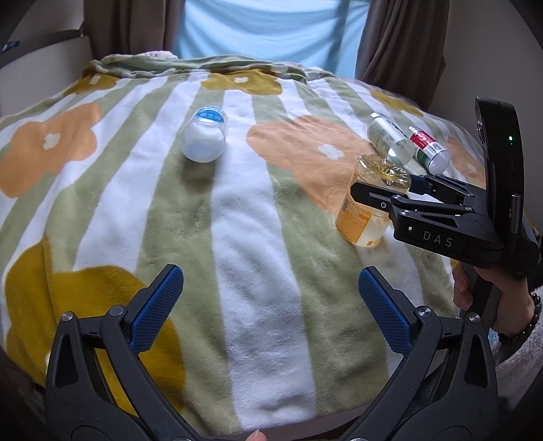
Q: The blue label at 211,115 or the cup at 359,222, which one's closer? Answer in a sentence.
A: It looks like the cup is nearer.
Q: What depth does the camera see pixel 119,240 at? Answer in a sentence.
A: It's 155 mm away.
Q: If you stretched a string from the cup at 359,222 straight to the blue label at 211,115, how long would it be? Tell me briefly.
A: Approximately 217 mm.
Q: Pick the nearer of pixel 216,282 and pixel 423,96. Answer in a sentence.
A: I'd say pixel 216,282.
